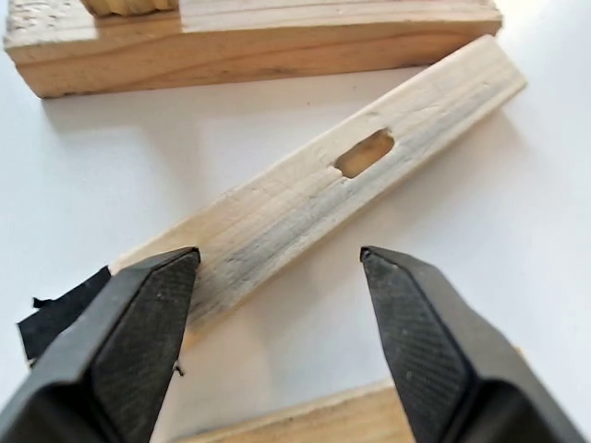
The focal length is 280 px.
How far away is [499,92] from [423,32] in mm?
48

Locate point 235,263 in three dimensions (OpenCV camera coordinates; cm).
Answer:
(-2.0, 0.9, 10.1)

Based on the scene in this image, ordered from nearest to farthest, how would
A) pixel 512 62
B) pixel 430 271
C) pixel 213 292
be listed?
1. pixel 430 271
2. pixel 213 292
3. pixel 512 62

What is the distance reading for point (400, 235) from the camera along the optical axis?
126 mm

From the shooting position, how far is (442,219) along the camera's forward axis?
130 mm

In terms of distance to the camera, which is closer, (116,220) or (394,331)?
(394,331)

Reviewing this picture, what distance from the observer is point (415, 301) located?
6.5 cm

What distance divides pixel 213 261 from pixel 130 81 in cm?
10.0

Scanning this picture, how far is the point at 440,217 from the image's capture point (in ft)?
0.428

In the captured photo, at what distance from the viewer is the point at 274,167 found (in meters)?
0.113

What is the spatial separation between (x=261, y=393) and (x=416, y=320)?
6.7 cm

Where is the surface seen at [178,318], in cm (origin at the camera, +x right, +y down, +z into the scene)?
(-3.3, 2.4, 8.2)

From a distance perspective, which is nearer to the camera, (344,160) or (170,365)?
(170,365)

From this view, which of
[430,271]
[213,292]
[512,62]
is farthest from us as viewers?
[512,62]

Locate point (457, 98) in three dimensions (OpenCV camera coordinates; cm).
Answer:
(7.8, -6.6, 13.3)

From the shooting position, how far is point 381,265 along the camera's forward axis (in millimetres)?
84

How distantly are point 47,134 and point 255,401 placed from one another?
14.5 cm

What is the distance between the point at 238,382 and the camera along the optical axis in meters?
0.103

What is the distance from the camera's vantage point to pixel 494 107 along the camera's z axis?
5.32 inches

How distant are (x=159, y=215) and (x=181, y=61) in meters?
0.072

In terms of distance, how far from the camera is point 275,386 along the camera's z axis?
10.4cm

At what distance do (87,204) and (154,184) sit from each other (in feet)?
0.090
